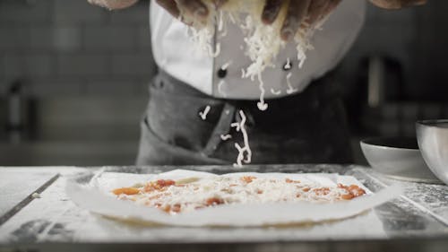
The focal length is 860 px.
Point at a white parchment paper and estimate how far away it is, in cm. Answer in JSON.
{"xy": [222, 212], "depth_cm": 100.0}
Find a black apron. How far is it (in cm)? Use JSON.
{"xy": [264, 129], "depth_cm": 145.7}
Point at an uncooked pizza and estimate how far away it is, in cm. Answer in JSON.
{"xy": [230, 192], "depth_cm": 112.7}
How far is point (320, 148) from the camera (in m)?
1.50
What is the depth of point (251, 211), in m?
1.00
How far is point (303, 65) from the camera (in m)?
1.49
